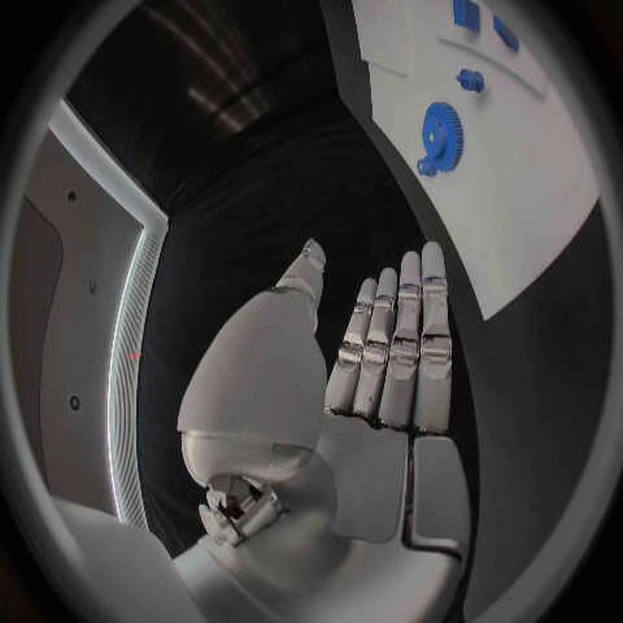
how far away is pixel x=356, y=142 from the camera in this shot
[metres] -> Approx. 0.924 m.
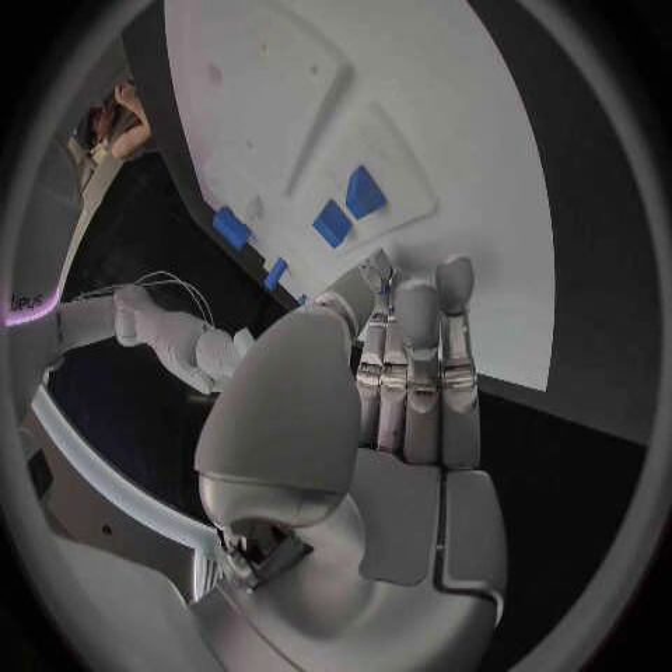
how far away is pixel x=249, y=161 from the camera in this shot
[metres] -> Approx. 0.128 m.
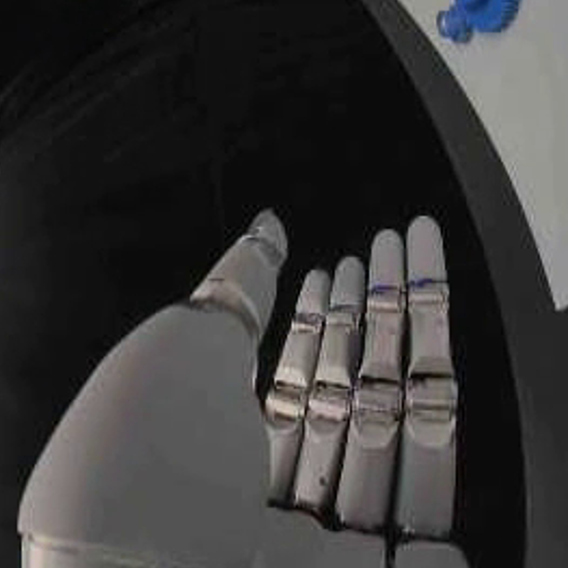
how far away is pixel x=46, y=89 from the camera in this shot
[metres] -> Approx. 1.318 m.
